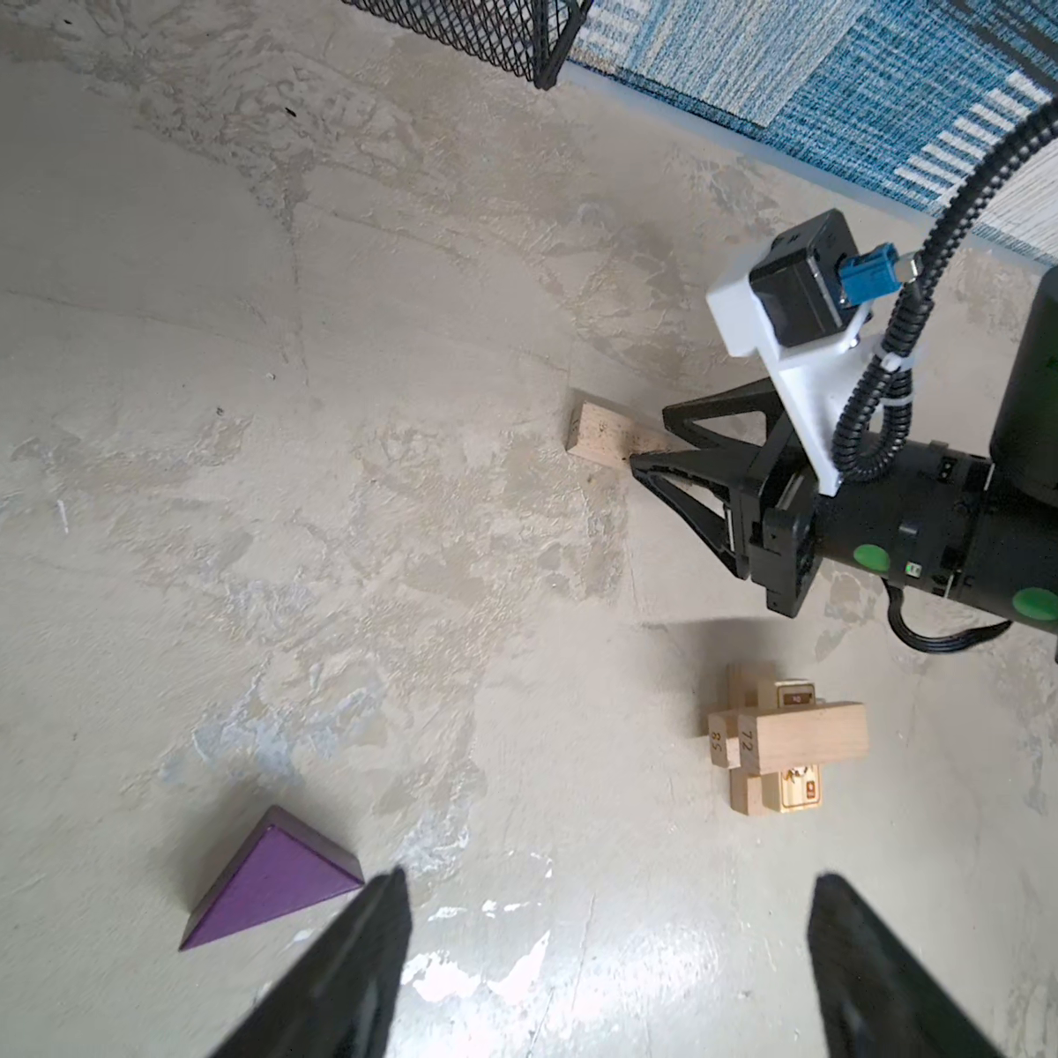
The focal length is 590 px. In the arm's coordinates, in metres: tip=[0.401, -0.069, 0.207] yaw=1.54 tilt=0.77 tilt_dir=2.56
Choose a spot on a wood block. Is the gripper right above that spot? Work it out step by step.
Wood block: at (823, 733)
Going straight down, the gripper lands at: (406, 702)
Offset right in the picture ≈ 0.194 m
Offset up in the picture ≈ -0.021 m
Picture right, in the arm's axes = (cos(yaw), sin(yaw)) = (cos(1.54), sin(1.54)) = (0.031, 1.000)
Picture up, in the arm's axes = (-sin(yaw), cos(yaw)) = (-1.000, 0.031)
Move = offset right * picture right + offset up * picture up = 0.194 * (0.031, 1.000) + (-0.021) * (-1.000, 0.031) = (0.027, 0.193) m
Target = tip + move = (0.401, -0.069) + (0.027, 0.193) = (0.428, 0.124) m
Distance to move = sqrt(0.027^2 + 0.193^2) = 0.195 m
Lined up (within 0.02 m)? 0.195 >= 0.02, so no
